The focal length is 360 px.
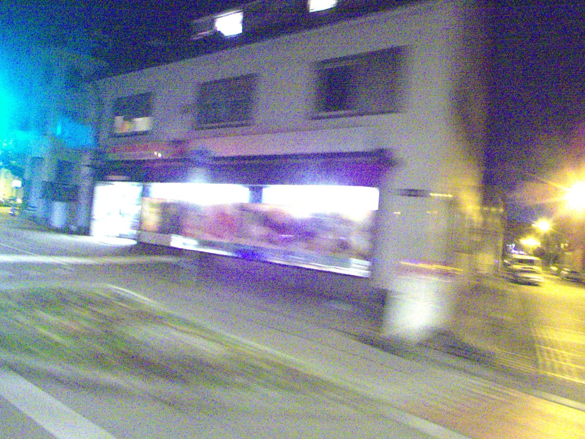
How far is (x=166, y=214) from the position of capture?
1308 centimetres

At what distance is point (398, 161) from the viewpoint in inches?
355

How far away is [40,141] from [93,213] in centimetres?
1082

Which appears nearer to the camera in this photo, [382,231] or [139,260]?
[382,231]

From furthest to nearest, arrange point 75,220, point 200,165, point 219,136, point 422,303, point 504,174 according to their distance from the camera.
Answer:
1. point 75,220
2. point 219,136
3. point 504,174
4. point 200,165
5. point 422,303

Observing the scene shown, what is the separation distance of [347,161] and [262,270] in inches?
156

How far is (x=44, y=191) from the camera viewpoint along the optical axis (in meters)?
22.1

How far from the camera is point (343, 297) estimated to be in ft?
29.8

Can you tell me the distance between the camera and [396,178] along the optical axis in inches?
366

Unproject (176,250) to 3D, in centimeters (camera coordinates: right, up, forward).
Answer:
(-404, -103, 1261)

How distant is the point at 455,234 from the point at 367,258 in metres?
4.47

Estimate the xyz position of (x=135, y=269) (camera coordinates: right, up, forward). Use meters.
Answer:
(-3.95, -1.22, 9.05)

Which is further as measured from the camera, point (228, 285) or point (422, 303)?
point (228, 285)

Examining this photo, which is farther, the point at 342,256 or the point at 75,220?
the point at 75,220

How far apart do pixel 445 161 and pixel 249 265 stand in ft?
20.2

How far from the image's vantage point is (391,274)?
914 cm

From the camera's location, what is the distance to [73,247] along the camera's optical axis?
11.3 meters

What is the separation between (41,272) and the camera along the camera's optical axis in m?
7.04

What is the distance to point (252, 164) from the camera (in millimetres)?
10799

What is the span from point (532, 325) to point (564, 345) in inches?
78.1

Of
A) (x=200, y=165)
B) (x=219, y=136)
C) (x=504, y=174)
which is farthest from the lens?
(x=219, y=136)

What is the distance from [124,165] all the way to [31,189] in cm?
1300

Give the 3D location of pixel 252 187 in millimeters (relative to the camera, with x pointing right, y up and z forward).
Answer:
(-1281, 993, 11667)
